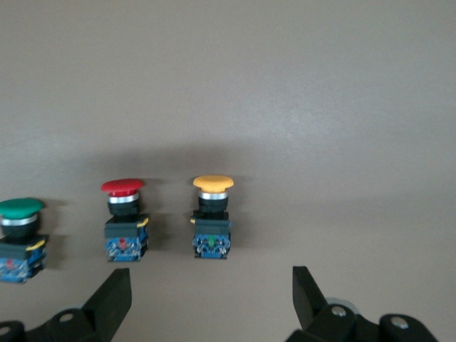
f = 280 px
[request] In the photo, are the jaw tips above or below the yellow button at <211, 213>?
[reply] Below.
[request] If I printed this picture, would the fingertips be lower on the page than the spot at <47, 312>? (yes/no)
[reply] No.
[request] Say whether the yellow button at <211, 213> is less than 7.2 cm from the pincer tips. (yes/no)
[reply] No.
